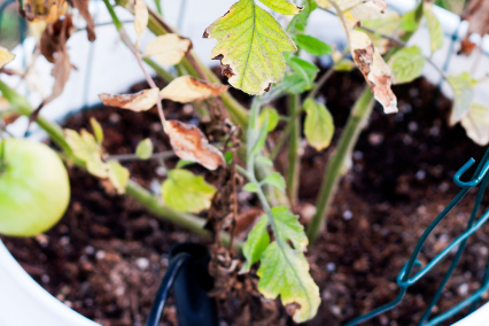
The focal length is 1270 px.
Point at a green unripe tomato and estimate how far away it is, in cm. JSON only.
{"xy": [23, 188], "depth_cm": 64.9}
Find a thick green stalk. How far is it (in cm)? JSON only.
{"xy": [340, 161], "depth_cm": 73.2}
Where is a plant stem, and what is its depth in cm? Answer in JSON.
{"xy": [69, 153], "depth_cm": 69.7}
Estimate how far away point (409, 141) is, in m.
0.84
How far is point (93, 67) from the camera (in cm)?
79.3
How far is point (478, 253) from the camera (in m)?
0.77
